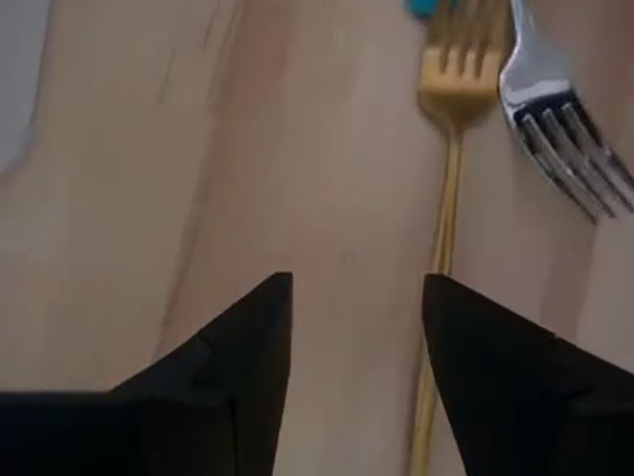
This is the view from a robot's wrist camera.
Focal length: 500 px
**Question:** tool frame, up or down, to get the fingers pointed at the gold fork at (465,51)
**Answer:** up

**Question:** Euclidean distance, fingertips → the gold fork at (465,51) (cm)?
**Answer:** 10.6 cm

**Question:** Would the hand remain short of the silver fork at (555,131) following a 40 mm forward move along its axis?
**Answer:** yes

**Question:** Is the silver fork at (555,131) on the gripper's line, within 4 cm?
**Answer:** no

